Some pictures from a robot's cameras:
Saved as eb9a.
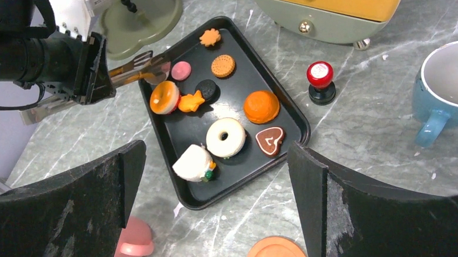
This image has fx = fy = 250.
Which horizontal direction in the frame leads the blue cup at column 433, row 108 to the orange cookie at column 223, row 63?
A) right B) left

B

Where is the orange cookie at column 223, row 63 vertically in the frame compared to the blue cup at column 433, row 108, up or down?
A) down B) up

B

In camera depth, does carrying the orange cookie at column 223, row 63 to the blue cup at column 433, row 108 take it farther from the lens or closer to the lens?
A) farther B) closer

B

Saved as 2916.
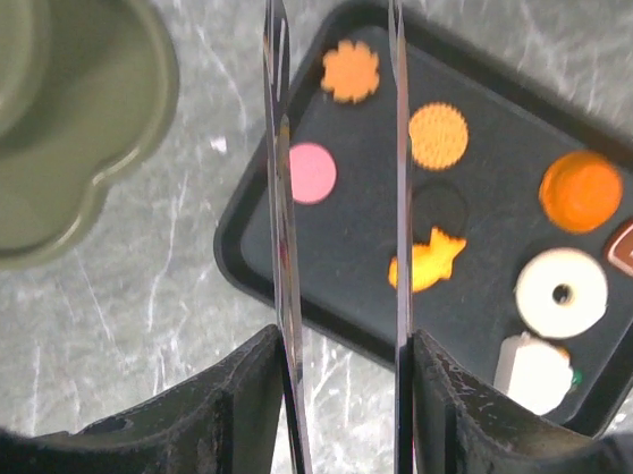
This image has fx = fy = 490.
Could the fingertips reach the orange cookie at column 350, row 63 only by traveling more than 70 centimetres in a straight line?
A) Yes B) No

B

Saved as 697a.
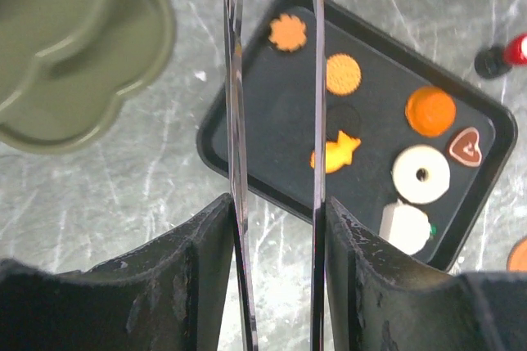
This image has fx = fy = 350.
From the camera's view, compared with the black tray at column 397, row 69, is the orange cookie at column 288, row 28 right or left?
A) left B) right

A

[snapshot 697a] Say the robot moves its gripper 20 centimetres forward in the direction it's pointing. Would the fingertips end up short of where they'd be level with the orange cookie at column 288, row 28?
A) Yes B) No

A

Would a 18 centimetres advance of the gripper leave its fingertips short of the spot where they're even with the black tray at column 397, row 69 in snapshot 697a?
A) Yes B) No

A

